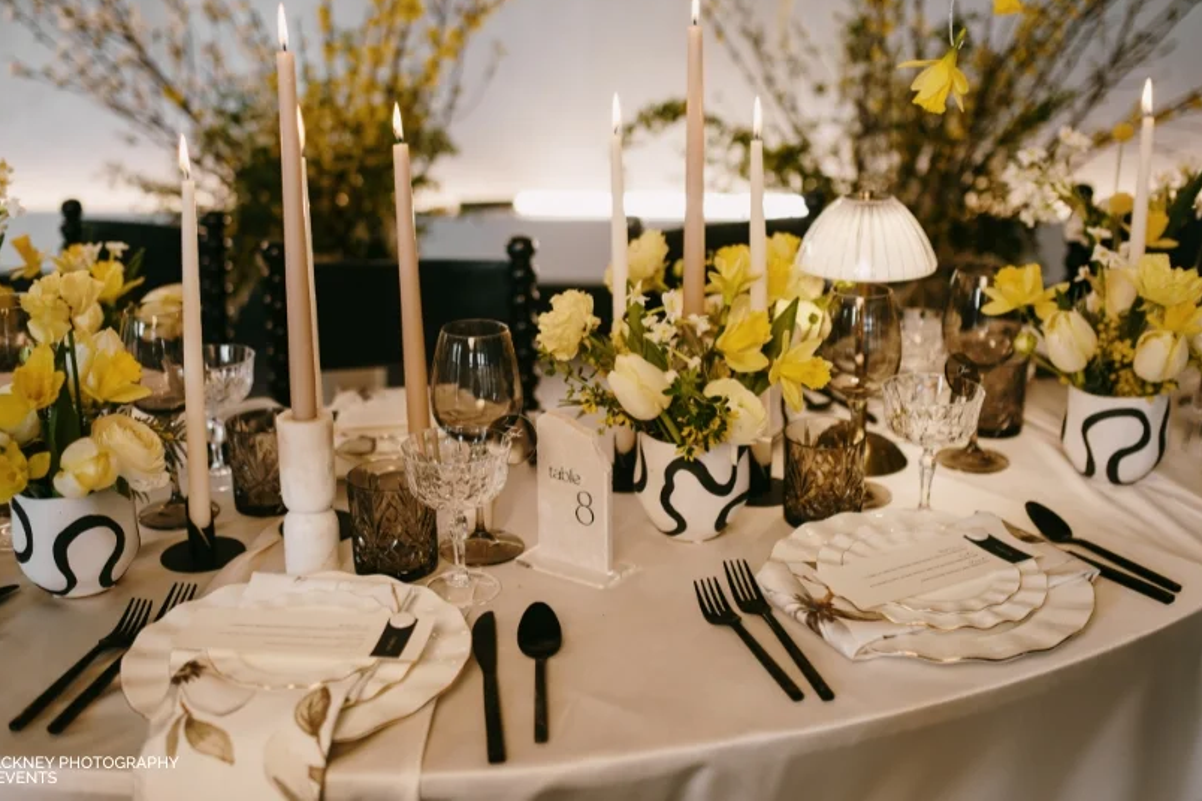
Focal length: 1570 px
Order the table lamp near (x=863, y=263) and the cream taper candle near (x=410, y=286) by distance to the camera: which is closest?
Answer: Pretty sure it's the cream taper candle.
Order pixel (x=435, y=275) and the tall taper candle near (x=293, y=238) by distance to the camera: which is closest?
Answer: Pretty sure it's the tall taper candle near (x=293, y=238).
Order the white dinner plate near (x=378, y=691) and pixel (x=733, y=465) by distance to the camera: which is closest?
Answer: Pretty sure it's the white dinner plate near (x=378, y=691).
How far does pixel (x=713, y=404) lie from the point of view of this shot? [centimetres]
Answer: Close to 132.5 cm.
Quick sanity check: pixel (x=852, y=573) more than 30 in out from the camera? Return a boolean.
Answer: true
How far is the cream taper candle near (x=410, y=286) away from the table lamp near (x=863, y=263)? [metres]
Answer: It comes to 0.467 m.
